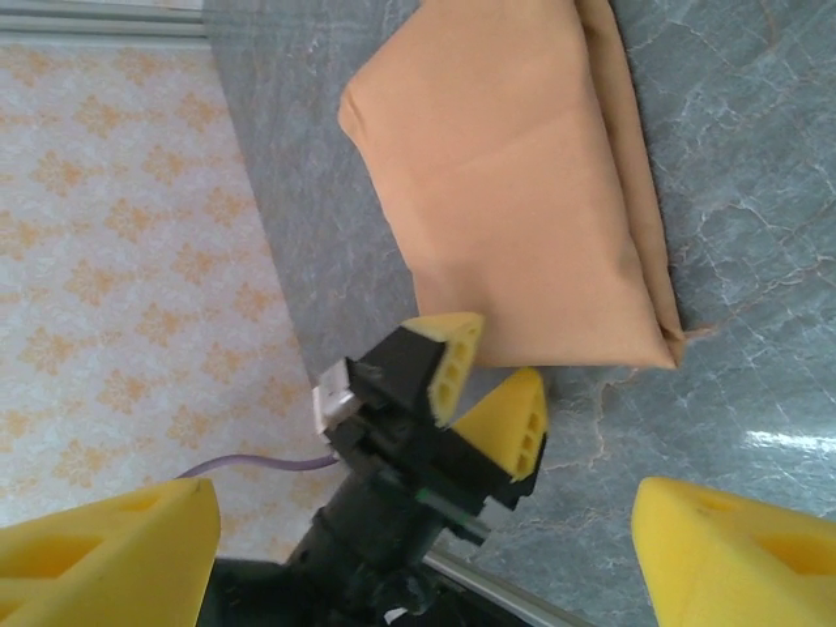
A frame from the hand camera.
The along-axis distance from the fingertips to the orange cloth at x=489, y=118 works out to 20.9cm.
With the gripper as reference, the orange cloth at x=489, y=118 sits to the right.
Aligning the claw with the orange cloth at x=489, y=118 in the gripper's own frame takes 3.3cm to the right and 4.6cm up.
